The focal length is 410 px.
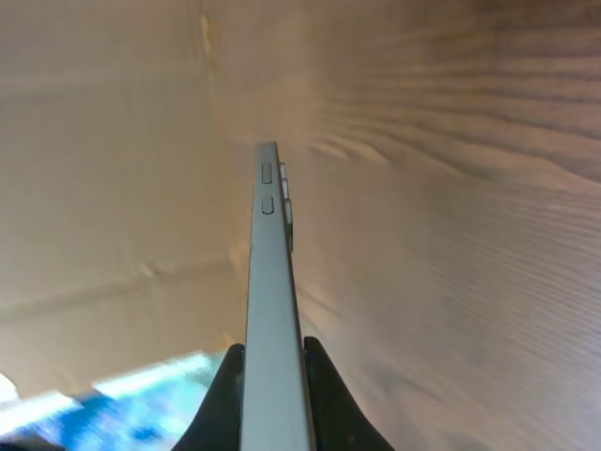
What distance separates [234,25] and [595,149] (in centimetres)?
52.8

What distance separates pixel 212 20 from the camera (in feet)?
2.274

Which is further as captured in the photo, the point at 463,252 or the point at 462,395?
the point at 462,395

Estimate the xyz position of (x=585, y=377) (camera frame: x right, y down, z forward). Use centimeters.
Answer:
(14.4, 7.8, 22.0)

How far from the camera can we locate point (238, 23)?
0.572 m

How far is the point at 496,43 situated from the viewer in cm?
22.4

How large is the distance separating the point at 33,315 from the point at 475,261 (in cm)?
76.7

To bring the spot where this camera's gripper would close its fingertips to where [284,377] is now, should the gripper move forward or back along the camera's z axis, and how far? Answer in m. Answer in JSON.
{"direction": "back", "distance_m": 0.027}

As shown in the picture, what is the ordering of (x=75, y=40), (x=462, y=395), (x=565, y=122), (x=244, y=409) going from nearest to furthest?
(x=244, y=409) → (x=565, y=122) → (x=462, y=395) → (x=75, y=40)

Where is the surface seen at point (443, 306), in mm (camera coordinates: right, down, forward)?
(103, 59, 306)

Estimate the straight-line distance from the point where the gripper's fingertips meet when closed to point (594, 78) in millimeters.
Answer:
192

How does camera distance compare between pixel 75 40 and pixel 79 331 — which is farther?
pixel 79 331

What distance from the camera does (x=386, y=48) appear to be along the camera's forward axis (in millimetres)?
302

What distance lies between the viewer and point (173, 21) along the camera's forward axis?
687 millimetres

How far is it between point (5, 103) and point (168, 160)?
0.904 feet

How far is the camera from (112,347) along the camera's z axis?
0.795m

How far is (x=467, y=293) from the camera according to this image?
0.923ft

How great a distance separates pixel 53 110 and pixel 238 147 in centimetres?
31.7

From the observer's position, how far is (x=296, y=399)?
2.52 inches

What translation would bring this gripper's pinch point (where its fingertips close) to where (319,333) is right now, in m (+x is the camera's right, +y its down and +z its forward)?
(0.033, 0.105, 0.433)

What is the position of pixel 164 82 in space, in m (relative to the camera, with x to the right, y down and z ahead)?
(-0.244, -0.257, 0.706)

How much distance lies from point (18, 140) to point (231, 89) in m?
0.365

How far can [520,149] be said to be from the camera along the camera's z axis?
22.5 cm

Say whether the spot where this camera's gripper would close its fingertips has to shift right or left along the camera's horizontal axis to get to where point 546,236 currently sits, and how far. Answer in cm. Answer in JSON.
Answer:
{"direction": "right", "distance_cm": 13.6}

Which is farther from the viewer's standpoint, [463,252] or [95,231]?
[95,231]

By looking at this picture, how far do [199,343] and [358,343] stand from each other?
0.540 meters

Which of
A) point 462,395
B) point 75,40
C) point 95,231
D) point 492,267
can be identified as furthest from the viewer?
point 95,231
